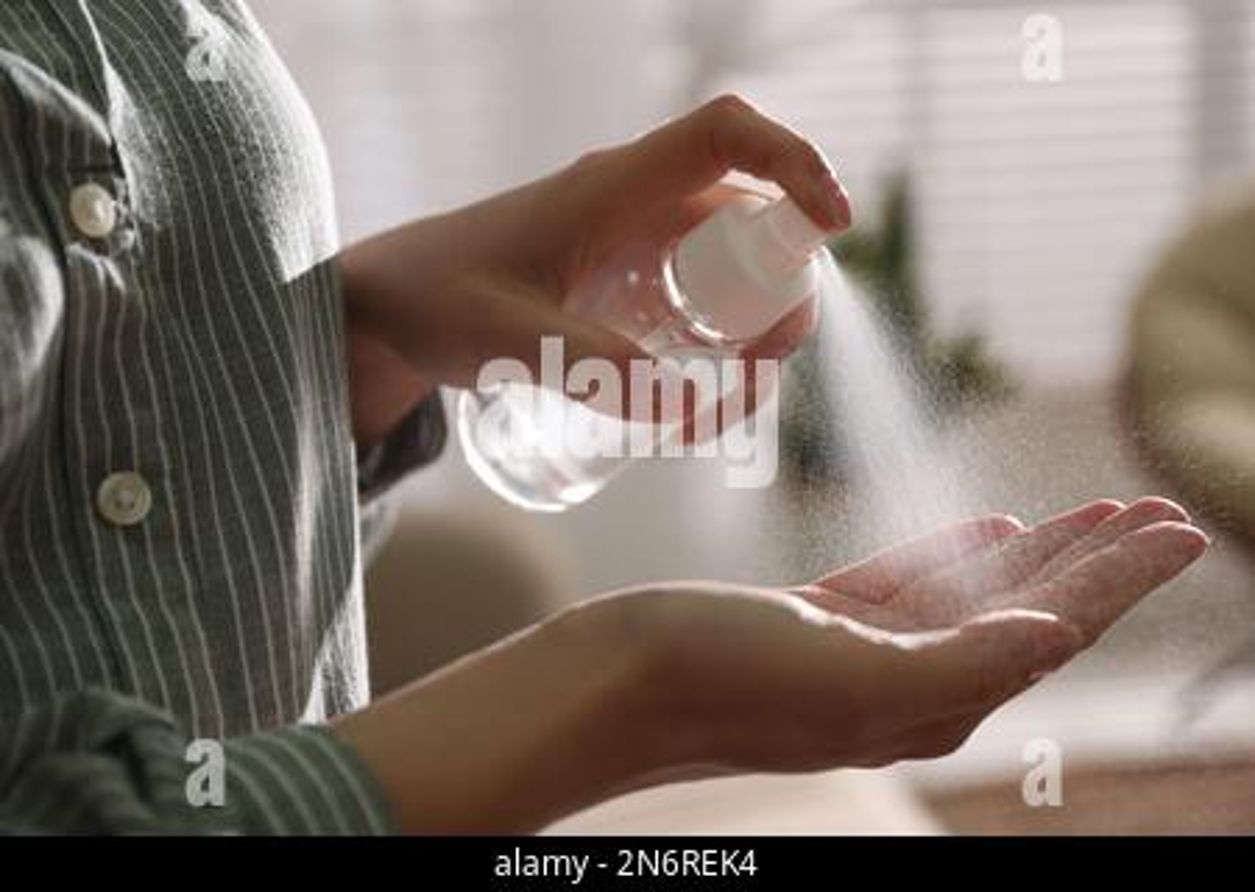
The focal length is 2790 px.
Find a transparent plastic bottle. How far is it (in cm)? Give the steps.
Location: (665, 324)
Edges: (486, 483), (801, 213)
Apparent span = sqrt((801 - 486)^2 + (483 - 213)^2) = 415 px
Real span ≈ 12.9 cm
Distance = focal length * real span / apparent span = 2790 * 12.9 / 415 = 86.7 cm
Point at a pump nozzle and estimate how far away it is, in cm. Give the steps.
Location: (746, 266)
Edges: (687, 313), (810, 221)
Apparent span = sqrt((810 - 687)^2 + (313 - 221)^2) = 154 px
Real span ≈ 4.6 cm
Distance = focal length * real span / apparent span = 2790 * 4.6 / 154 = 83.3 cm
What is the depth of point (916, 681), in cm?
69.7
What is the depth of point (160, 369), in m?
0.778
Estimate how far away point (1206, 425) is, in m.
0.827
